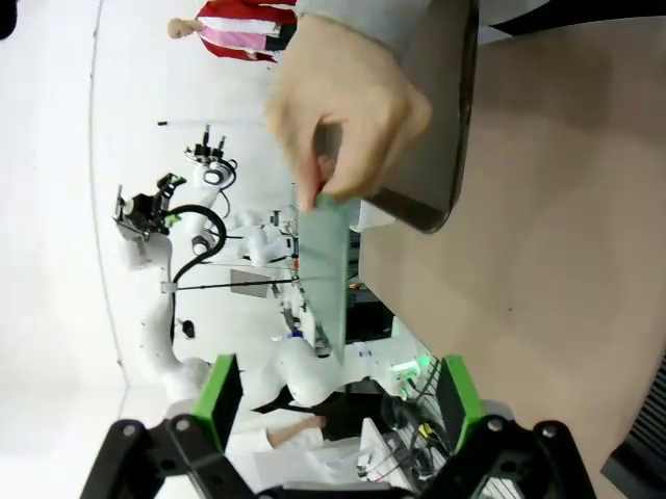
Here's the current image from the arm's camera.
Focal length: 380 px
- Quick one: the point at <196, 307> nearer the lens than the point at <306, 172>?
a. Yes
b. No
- b.
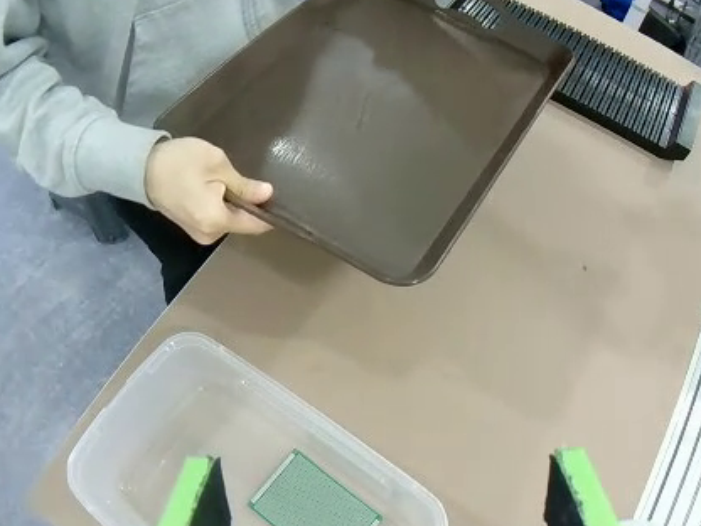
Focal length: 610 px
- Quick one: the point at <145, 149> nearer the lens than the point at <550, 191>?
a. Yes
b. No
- a.
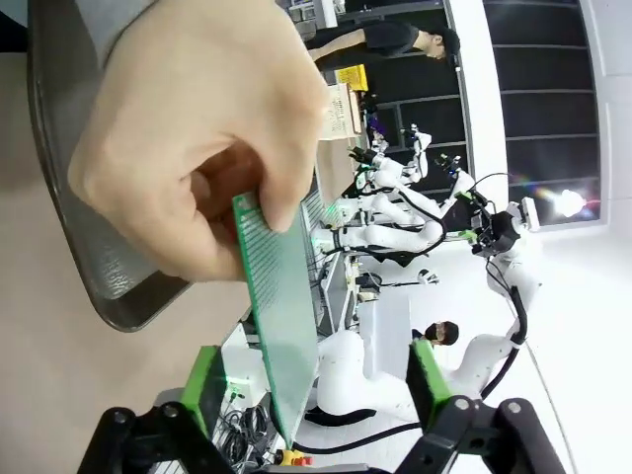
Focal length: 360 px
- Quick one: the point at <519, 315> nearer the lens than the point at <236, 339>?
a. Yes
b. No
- a.
